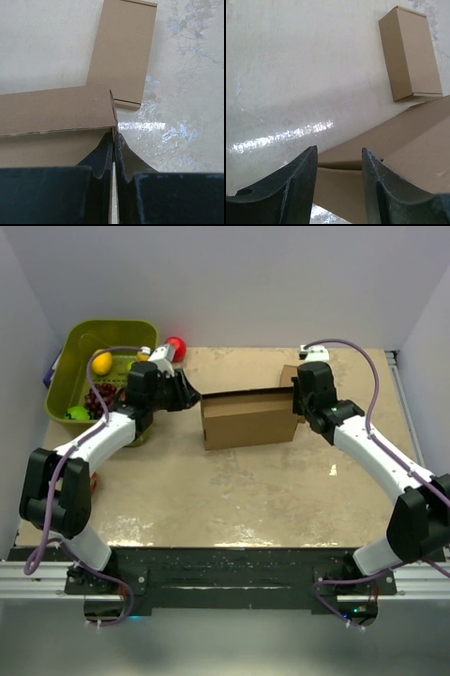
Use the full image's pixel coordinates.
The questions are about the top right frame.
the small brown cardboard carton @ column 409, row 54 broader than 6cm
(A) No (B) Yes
(B)
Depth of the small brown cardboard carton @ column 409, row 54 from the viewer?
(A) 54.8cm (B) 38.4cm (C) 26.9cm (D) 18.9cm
(B)
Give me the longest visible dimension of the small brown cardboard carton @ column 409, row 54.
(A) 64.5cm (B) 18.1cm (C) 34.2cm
(B)
